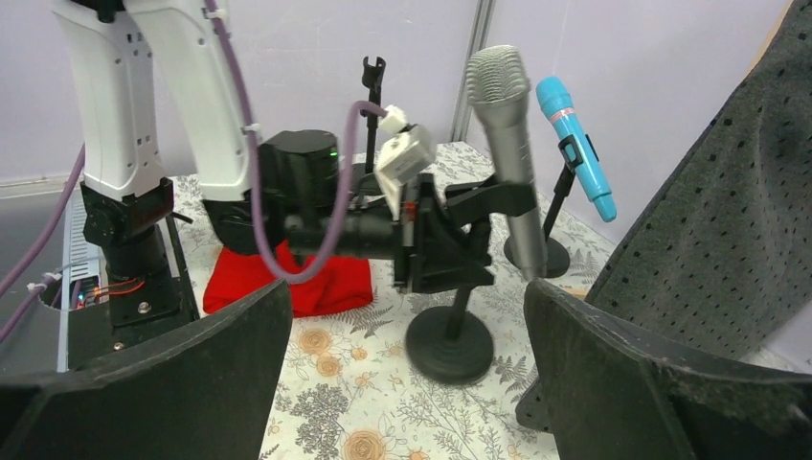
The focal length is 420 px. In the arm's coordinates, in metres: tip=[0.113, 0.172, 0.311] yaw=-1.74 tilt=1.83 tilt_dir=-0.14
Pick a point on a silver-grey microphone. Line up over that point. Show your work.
Silver-grey microphone: pixel (506, 134)
Going straight down, the gripper lands: below the picture
Gap right in the picture ≈ 0.078 m
Gap up in the picture ≈ 0.200 m
Picture right, in the arm's axes = (cos(yaw), sin(yaw)) = (cos(-1.74), sin(-1.74)) = (-0.168, -0.986)
Picture up, in the arm's axes = (-sin(yaw), cos(yaw)) = (0.986, -0.168)
Move = gap right × picture right + gap up × picture up = 0.078 × (-0.168, -0.986) + 0.200 × (0.986, -0.168) = (0.184, -0.111) m
New position = tip + move = (0.113, 0.172) + (0.184, -0.111) = (0.297, 0.061) m
Length of the move = √(0.184² + (-0.111)²) = 0.215 m
Lined up to begin with (within 0.02 m)? 0.215 ≥ 0.02, so no
